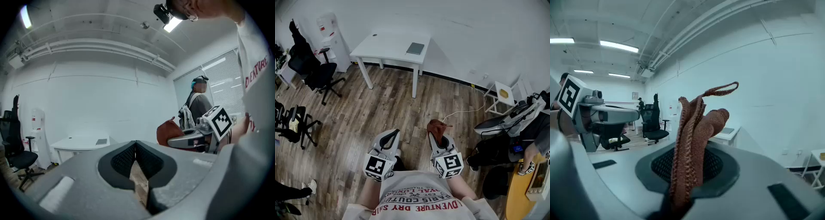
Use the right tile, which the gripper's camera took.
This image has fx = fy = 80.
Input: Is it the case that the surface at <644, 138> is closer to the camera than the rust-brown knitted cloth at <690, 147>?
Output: no
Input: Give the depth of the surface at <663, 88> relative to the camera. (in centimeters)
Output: I'd say 306cm.
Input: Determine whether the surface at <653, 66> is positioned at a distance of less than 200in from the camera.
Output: yes
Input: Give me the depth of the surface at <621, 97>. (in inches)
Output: Approximately 175in.
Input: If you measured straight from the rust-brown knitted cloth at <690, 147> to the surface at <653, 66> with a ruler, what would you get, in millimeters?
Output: About 3613mm apart.
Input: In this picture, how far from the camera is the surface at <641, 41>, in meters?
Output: The depth is 1.91m.
